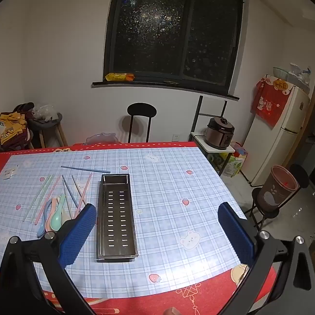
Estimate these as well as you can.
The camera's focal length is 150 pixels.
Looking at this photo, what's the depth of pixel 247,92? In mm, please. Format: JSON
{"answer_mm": 1497}
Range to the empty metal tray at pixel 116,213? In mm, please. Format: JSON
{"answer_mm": 420}
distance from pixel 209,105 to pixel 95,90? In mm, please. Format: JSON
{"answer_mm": 1172}
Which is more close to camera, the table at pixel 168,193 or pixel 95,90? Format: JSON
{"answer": "table at pixel 168,193"}
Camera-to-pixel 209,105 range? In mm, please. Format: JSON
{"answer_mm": 1509}
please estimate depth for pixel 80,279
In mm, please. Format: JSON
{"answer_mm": 236}
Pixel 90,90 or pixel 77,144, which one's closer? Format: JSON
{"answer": "pixel 90,90"}
